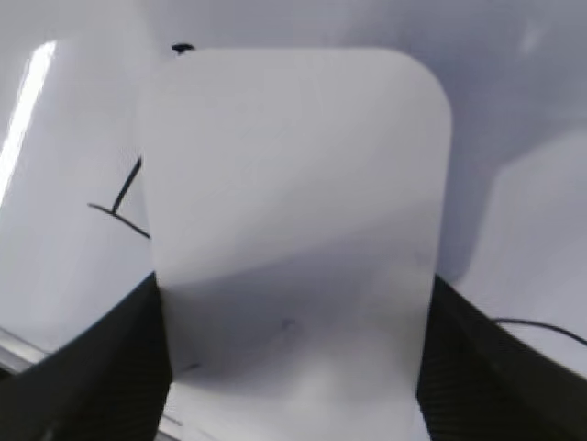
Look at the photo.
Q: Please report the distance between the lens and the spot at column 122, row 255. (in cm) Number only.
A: 19.1
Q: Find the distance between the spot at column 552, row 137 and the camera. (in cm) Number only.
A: 14.1
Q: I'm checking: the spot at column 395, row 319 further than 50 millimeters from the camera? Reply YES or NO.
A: YES
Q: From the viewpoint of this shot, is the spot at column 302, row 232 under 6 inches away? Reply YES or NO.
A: YES
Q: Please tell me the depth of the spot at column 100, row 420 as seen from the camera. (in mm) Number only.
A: 73
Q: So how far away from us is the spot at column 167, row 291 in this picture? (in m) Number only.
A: 0.102
